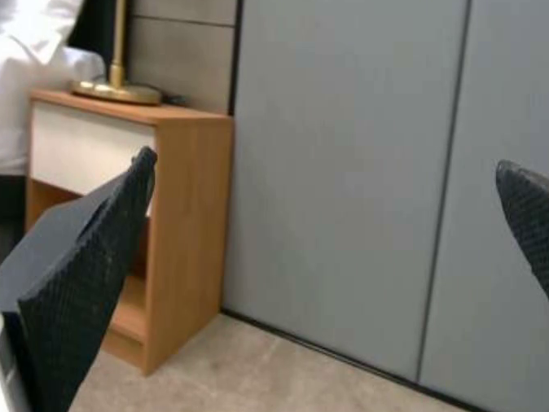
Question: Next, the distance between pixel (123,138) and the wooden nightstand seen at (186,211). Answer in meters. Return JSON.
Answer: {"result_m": 0.189}

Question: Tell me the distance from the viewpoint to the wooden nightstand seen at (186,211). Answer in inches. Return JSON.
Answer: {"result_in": 37.1}

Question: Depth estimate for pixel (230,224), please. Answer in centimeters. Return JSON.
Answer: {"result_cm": 113.0}

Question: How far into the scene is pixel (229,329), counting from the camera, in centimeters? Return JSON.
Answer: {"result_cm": 111.2}

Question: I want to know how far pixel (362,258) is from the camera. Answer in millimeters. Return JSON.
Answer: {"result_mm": 984}

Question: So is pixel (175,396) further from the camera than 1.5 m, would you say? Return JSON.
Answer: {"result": false}

